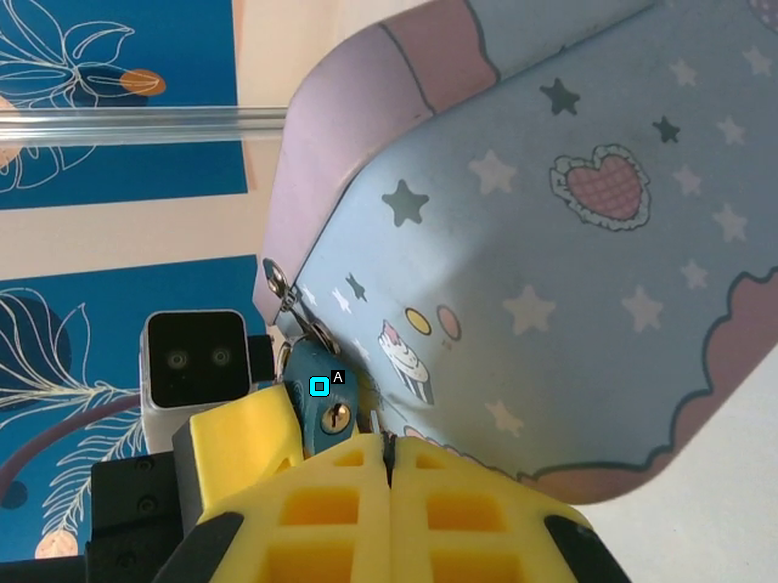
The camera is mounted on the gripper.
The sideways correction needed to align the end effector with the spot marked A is 0.02 m to the left.
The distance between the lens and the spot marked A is 0.12 m.
